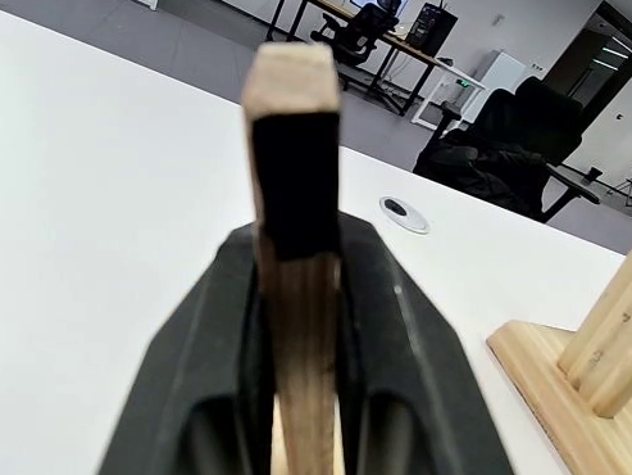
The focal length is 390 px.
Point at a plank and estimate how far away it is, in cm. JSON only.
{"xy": [305, 335], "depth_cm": 7.0}
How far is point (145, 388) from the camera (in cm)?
5.6
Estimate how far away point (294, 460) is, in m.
0.09
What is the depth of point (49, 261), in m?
0.22
